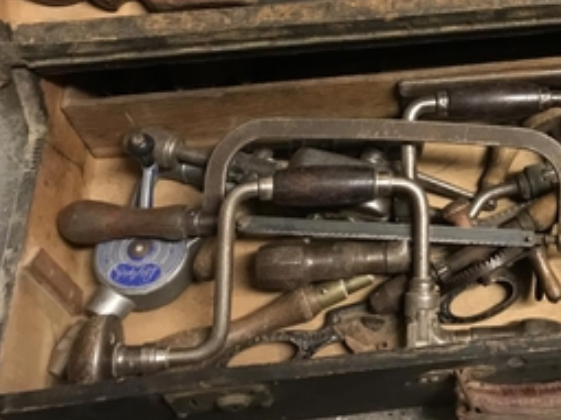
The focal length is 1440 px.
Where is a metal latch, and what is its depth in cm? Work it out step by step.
Position in the image: (221, 399)
Opposite edges: (168, 403), (271, 394)
Size in the image = √((271 - 168)² + (403 - 394)²) = 103 px
Real size ≈ 7.3 cm
Depth = focal length × real size / size in the image = 1440 × 7.3 / 103 = 102.1 cm
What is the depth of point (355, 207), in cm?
110.7
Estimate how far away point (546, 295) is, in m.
1.10
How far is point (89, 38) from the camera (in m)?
1.06
